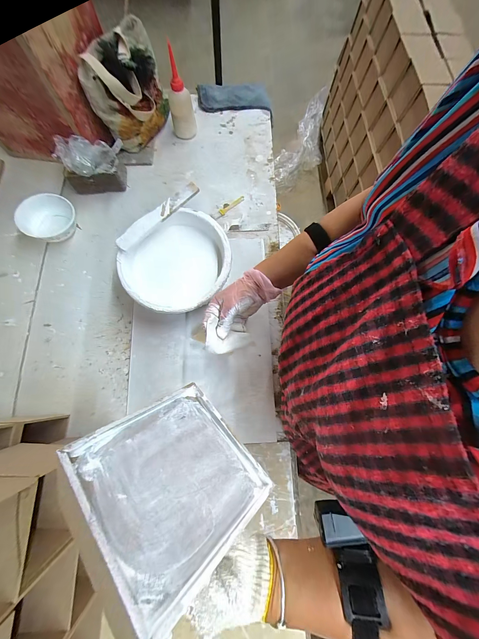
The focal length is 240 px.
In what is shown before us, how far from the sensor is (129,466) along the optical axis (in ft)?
0.549

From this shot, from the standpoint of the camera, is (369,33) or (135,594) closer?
(135,594)

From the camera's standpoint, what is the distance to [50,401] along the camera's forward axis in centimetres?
48.6

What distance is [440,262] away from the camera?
0.140m

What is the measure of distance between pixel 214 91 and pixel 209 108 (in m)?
0.055

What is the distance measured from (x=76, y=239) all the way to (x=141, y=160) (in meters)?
0.268

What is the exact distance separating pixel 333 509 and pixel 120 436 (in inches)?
8.70

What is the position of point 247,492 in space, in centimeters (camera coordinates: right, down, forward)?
(0.6, 13.4, 18.6)

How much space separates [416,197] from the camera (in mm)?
148

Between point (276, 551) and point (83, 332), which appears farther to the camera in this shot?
point (83, 332)

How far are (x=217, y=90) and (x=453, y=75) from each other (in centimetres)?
75.3

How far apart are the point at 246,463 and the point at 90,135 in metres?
0.745

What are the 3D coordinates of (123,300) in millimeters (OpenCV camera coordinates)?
(-264, -43, 543)

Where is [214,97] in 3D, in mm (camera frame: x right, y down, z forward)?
(-73, -644, 693)

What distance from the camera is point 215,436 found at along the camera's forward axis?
208 millimetres

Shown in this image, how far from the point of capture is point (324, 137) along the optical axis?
1350 millimetres

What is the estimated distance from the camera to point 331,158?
126.2 centimetres

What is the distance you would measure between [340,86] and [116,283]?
1.437 metres

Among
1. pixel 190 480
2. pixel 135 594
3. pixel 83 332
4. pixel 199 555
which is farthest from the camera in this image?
pixel 83 332

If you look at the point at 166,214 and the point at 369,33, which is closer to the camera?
the point at 166,214

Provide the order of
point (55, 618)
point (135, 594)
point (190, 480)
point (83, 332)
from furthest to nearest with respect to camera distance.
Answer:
point (83, 332), point (55, 618), point (190, 480), point (135, 594)

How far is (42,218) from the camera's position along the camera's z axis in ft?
1.771

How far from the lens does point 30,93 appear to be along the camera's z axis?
1.527 feet
